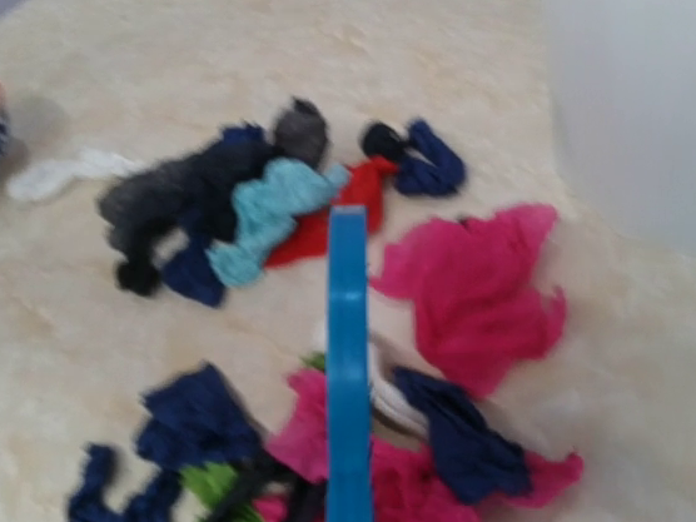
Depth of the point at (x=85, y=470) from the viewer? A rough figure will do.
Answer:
Roughly 28 cm
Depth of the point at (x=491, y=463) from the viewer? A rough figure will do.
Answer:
Roughly 23 cm
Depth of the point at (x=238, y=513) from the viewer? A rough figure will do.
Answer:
Roughly 25 cm
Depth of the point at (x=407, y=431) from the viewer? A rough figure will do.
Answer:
Roughly 28 cm
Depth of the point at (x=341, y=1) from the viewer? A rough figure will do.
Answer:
Roughly 52 cm
